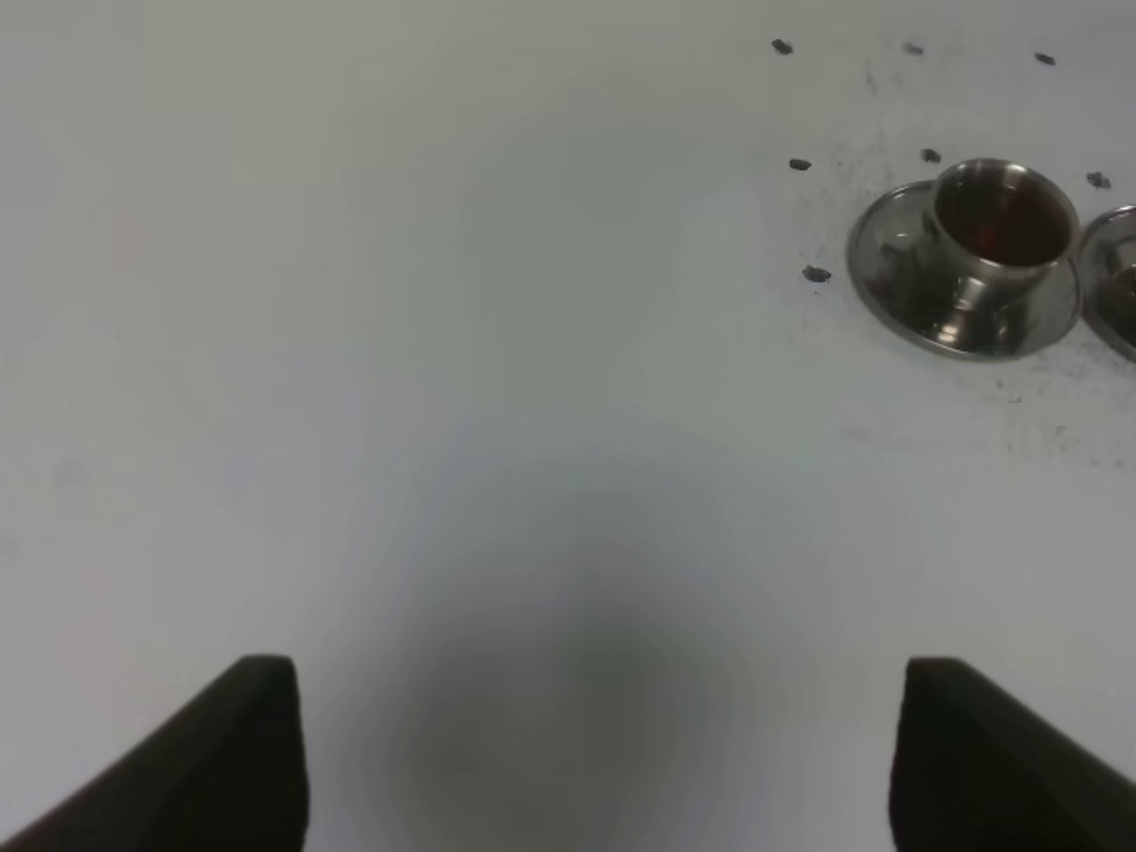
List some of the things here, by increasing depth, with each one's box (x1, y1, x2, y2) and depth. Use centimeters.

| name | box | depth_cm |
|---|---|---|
| metal cup | [918, 160, 1079, 312] | 42.4 |
| round metal saucer | [847, 181, 1081, 360] | 42.9 |
| round metal saucer | [1079, 206, 1136, 360] | 44.8 |

